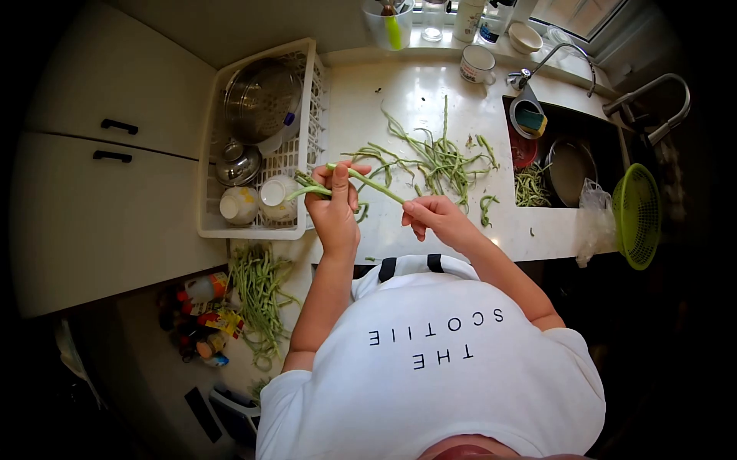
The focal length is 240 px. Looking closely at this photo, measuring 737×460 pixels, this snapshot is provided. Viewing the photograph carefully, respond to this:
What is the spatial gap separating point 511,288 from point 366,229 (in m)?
0.382

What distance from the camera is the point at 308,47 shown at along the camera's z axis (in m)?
0.453

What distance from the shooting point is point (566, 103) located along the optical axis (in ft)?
1.494

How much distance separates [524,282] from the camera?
0.325 metres

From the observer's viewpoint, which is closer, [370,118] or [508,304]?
[508,304]

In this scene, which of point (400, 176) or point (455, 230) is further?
point (400, 176)

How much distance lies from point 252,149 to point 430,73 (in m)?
0.543

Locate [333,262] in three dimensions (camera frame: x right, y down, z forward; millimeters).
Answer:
(-50, 51, 320)

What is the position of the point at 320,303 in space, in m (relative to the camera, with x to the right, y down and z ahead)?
(-0.074, 0.117, 0.336)

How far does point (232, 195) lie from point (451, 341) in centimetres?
58.8

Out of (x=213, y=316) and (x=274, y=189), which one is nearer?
(x=274, y=189)

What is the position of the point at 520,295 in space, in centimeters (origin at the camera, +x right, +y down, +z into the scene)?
(24.9, 11.6, 31.8)

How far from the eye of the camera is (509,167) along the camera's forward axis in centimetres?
53.4

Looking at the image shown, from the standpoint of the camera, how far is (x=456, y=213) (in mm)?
336

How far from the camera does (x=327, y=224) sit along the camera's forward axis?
29.9cm

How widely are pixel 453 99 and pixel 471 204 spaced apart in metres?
0.295

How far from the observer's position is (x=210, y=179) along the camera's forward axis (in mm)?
587

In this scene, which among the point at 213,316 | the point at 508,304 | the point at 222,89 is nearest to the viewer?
the point at 508,304

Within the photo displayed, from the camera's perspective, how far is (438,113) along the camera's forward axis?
0.557 meters

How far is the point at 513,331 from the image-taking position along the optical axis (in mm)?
202

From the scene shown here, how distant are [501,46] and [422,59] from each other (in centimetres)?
26.1

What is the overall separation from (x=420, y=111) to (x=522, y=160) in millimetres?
470

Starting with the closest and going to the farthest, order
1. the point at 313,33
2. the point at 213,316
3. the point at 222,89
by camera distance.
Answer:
the point at 313,33
the point at 222,89
the point at 213,316
